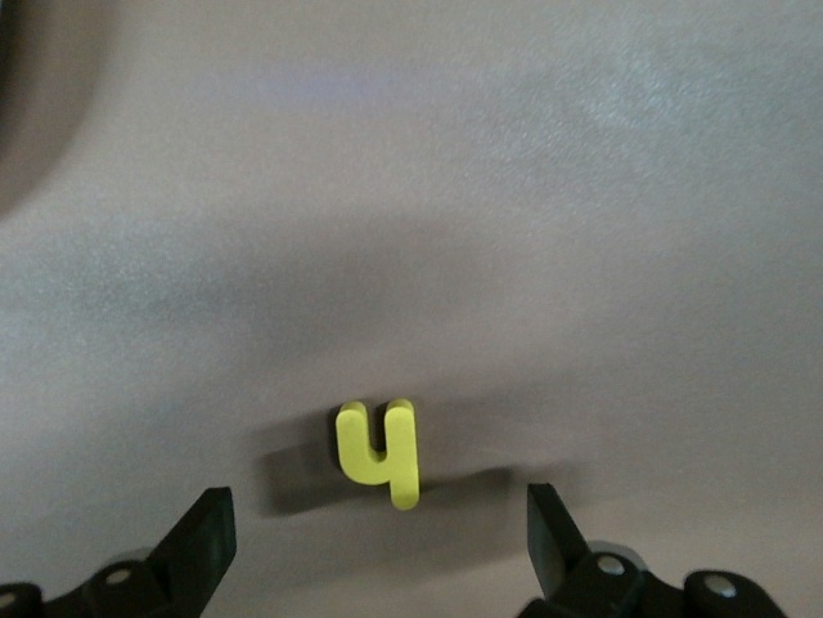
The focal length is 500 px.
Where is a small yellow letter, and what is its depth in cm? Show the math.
Position in the image: (392, 466)
Opposite edges: (339, 458), (416, 453)
Span in the image = √((416 - 339)² + (458 - 453)²) = 77 px
Real span ≈ 2.3 cm
Depth = focal length × real span / span in the image = 500 × 2.3 / 77 = 14.9 cm
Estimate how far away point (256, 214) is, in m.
0.140
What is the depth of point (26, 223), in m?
0.140
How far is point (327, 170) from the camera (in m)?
0.138
